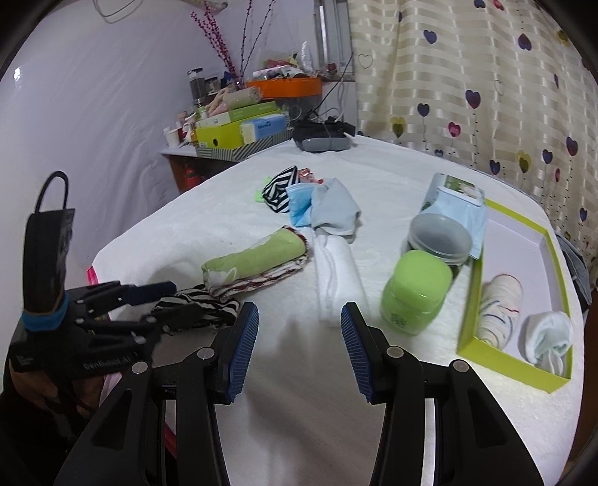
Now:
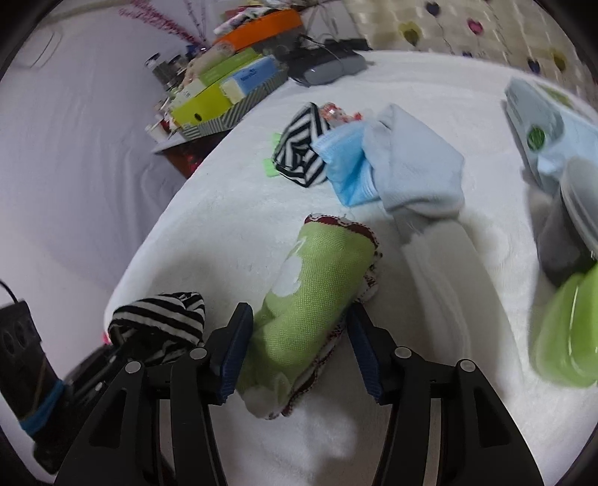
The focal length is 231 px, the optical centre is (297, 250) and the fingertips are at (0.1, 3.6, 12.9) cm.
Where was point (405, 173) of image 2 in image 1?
[324, 211]
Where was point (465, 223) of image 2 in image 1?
[354, 244]
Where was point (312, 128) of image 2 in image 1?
[290, 180]
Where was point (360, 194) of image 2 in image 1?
[303, 220]
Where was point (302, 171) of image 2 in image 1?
[276, 202]
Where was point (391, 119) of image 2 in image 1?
[329, 185]
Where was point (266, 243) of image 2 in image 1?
[243, 234]
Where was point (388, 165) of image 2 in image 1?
[317, 205]
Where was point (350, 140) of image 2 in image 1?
[306, 190]
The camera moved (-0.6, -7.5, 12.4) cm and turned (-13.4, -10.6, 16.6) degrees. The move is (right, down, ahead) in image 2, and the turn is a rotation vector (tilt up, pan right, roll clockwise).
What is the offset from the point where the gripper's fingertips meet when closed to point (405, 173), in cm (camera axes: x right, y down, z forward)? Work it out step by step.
Same point in image 1: (324, 211)
Lens distortion: too large to triangulate
Depth ~ 11.4 cm
Right of the camera ~ 6.1 cm
Down from the camera ~ -4.3 cm
From the fingertips = (right, down, depth) - fingertips = (6.1, -4.3, 11.4) - (0.1, 3.6, 12.9) = (6.0, -7.9, -1.5) cm
Between the fingers? no
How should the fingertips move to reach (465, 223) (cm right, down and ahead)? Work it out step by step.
Same point in image 1: (354, 244)
Lens distortion: too large to triangulate
Depth ~ 12.1 cm
Right of the camera ~ 11.0 cm
Down from the camera ~ -1.8 cm
From the fingertips = (right, down, depth) - fingertips = (11.0, -1.8, 12.1) - (0.1, 3.6, 12.9) = (10.9, -5.4, -0.8) cm
Between the fingers? no
